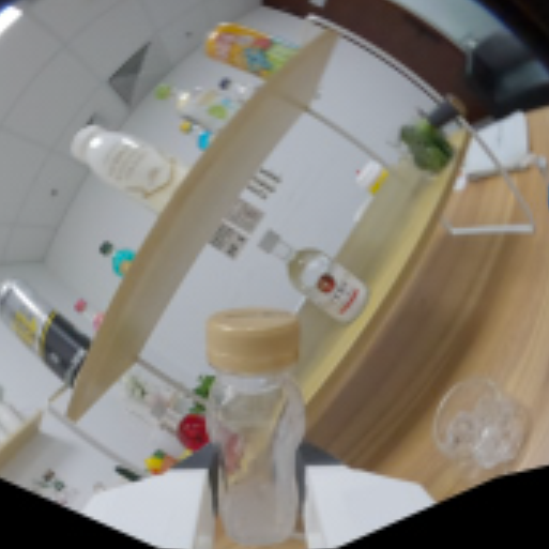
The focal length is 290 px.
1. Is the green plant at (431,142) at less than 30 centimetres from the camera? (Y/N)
Y
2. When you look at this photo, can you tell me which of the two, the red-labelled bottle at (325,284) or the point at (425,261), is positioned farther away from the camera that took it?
point at (425,261)
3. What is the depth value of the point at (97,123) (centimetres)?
160.0
